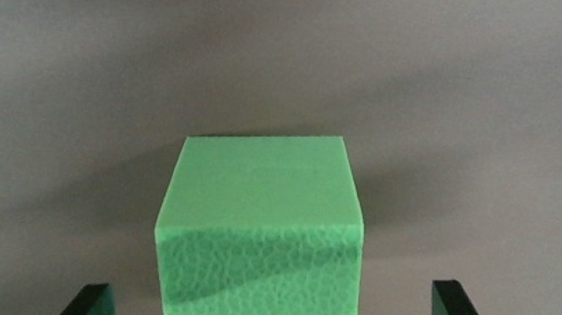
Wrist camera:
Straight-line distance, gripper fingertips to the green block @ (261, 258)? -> Roughly 1.2 cm.
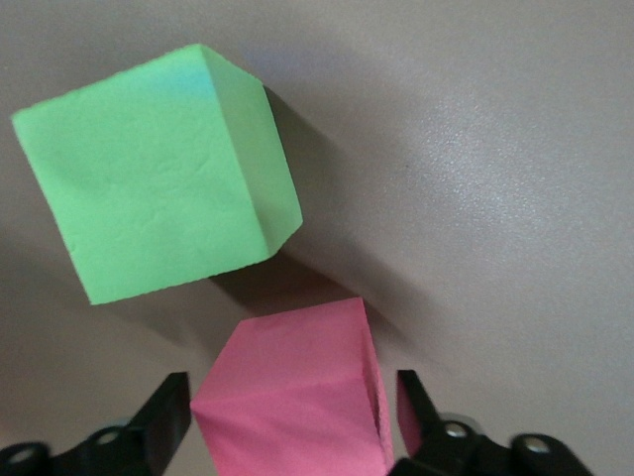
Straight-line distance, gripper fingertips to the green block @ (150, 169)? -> Roughly 10.6 cm.
